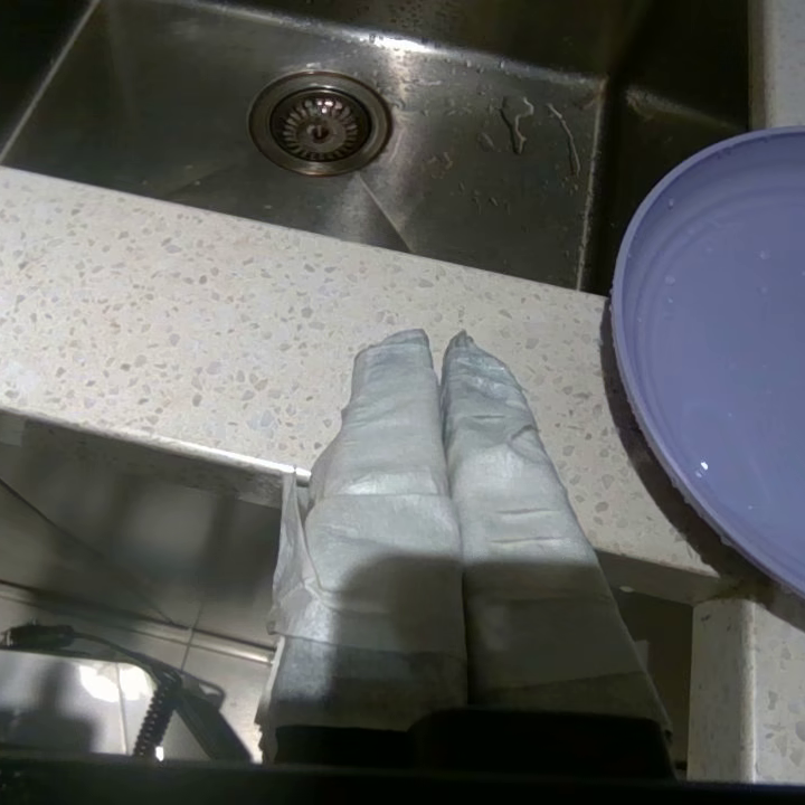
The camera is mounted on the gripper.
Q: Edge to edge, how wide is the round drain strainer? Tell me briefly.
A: Approximately 0.112m.
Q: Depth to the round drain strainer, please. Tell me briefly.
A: Close to 0.587m.
